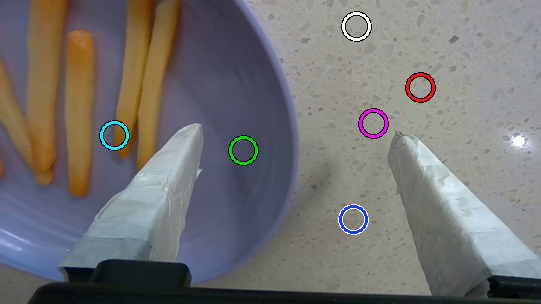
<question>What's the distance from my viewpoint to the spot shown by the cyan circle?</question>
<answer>142 millimetres</answer>
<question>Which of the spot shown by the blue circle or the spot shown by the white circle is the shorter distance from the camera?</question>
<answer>the spot shown by the white circle</answer>
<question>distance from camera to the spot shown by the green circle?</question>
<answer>146 millimetres</answer>
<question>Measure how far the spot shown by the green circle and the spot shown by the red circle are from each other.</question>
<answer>93 millimetres</answer>
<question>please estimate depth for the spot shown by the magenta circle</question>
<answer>139 millimetres</answer>
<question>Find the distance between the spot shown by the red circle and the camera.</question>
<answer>129 millimetres</answer>
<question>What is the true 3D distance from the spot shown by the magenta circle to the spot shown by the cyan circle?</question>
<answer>135 millimetres</answer>
